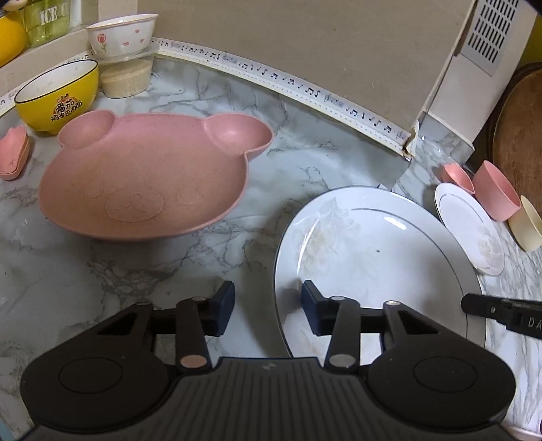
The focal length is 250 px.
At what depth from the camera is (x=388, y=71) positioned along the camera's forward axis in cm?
20.1

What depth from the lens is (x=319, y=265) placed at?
0.615ft

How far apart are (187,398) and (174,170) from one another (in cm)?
21.2

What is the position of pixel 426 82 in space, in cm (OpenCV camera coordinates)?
(15.8, -14.1, 18.5)

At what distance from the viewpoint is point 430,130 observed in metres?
0.394

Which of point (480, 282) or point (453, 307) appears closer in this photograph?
point (453, 307)

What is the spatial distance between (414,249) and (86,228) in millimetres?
283

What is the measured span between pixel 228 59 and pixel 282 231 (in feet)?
0.812

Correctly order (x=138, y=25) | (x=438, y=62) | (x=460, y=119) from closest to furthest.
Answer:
(x=438, y=62) < (x=138, y=25) < (x=460, y=119)

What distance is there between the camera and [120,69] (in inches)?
10.54

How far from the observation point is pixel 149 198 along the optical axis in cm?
20.2

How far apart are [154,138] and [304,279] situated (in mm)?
202

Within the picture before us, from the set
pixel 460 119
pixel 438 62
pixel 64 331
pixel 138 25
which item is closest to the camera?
pixel 64 331

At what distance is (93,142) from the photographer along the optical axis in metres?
0.216

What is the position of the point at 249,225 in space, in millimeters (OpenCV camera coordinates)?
(-15, 0, 212)

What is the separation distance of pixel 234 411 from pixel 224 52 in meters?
0.367

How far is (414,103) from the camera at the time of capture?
0.208 m

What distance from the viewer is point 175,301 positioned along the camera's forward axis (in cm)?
16.2

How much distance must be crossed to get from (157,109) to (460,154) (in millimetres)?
541

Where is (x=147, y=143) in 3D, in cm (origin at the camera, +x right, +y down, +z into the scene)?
(-12.4, -8.5, 23.2)

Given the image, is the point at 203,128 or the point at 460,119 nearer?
the point at 203,128

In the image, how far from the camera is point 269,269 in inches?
7.52

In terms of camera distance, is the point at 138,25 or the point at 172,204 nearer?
the point at 172,204
